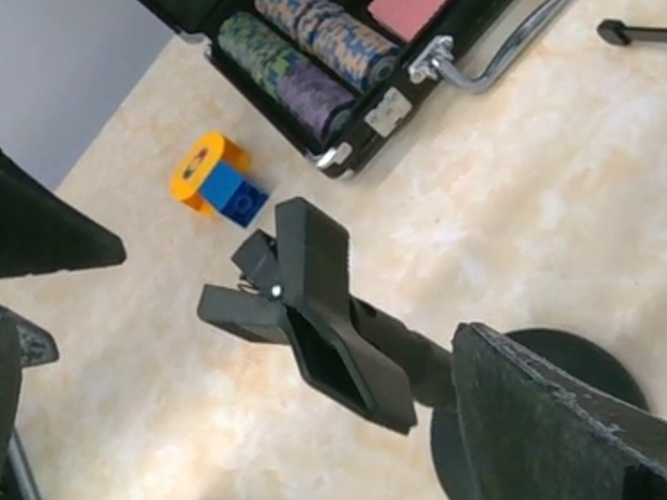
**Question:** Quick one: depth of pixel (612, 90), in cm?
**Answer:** 46.3 centimetres or so.

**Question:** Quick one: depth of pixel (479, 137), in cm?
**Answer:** 50.2 centimetres or so.

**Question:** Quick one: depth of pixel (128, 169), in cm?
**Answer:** 71.6 centimetres or so.

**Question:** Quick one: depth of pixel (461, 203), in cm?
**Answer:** 49.0 centimetres or so.

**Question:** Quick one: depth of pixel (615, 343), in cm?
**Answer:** 40.5 centimetres or so.

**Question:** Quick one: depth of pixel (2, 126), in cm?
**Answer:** 76.6 centimetres or so.

